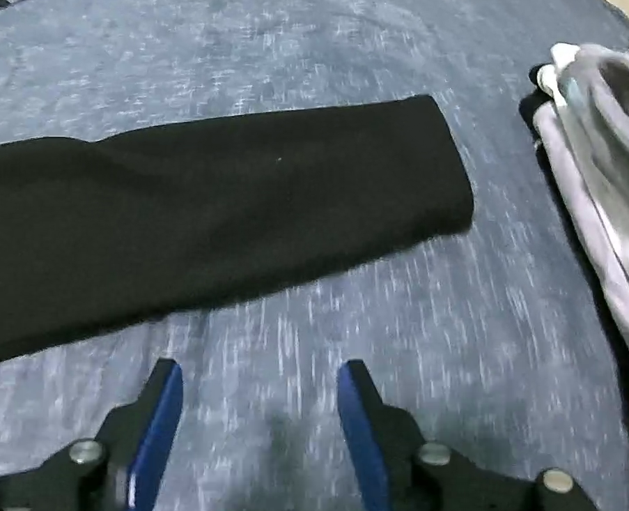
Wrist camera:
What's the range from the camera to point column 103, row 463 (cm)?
7 cm
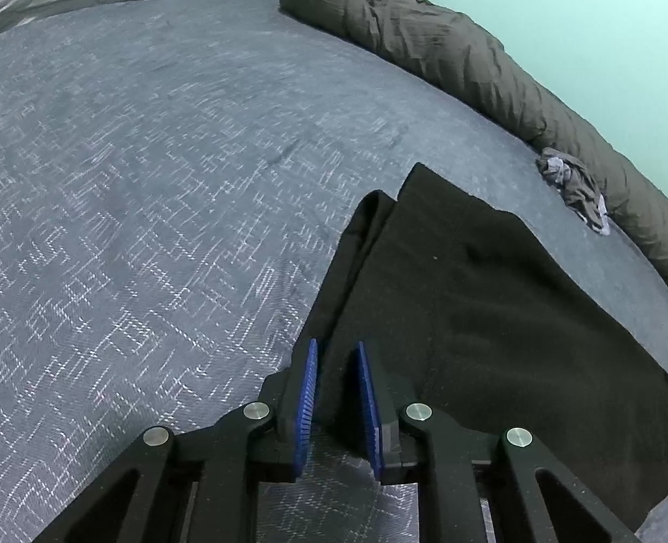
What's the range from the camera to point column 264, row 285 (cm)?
17 cm
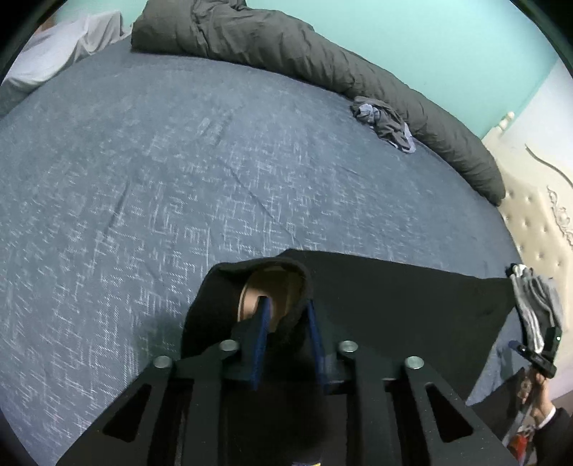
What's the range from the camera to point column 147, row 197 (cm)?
17 cm
